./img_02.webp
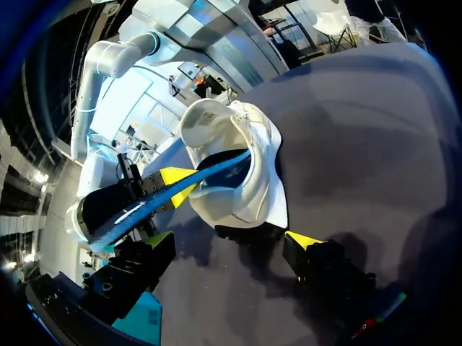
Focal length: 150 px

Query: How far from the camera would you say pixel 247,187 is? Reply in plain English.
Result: Its depth is about 158 mm.
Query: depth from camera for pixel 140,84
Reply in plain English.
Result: It's roughly 1551 mm from the lens.
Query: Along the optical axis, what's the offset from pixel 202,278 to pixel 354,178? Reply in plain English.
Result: My estimate is -84 mm.
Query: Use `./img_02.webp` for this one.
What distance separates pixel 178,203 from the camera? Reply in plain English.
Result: The depth is 158 mm.
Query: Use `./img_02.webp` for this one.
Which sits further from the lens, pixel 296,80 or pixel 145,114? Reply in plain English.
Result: The more distant is pixel 145,114.
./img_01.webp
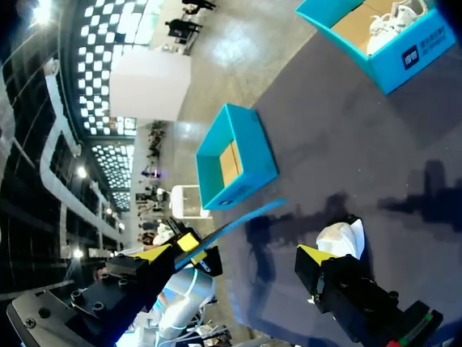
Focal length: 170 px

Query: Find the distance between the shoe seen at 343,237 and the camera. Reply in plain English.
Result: Approximately 251 mm.
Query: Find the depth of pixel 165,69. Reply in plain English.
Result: The camera is 4667 mm from pixel 165,69.
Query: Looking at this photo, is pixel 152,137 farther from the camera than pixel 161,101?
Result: yes
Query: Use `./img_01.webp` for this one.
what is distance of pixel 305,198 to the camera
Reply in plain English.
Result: I'd estimate 444 mm.
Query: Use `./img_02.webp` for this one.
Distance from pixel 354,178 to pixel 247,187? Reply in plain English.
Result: roughly 141 mm
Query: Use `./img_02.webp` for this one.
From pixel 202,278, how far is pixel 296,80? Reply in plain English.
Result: My estimate is 488 mm.
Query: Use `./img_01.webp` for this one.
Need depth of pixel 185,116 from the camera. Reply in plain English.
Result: Looks like 5012 mm.
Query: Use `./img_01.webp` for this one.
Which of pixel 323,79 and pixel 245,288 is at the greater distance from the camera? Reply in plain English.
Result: Pixel 245,288 sits farther back.
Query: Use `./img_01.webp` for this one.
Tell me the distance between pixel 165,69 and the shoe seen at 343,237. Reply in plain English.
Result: 6229 mm
